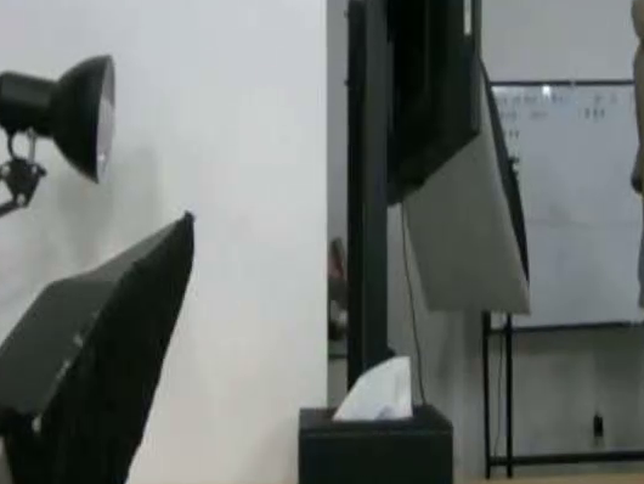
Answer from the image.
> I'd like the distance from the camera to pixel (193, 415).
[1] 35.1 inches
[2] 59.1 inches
1
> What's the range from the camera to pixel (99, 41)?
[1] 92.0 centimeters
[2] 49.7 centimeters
1
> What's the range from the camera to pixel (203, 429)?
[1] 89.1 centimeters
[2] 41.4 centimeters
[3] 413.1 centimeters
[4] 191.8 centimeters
1
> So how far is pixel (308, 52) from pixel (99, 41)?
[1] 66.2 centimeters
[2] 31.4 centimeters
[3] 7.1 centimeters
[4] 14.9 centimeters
2
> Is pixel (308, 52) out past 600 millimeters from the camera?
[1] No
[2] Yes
2
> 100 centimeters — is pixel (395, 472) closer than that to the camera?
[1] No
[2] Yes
2
